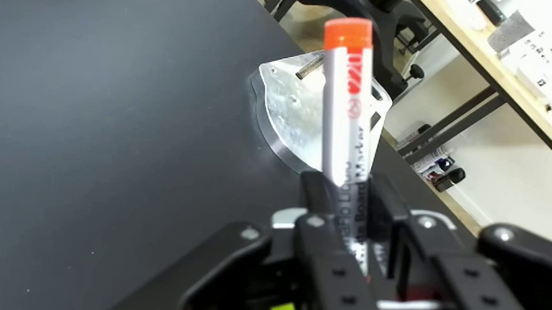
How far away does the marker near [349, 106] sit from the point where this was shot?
0.162 m
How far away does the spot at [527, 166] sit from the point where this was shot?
2.081 m
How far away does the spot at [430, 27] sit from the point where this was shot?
2.826 m
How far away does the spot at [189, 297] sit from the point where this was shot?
0.094 m
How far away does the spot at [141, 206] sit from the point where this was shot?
0.375 m
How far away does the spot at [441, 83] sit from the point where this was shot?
2.159 m
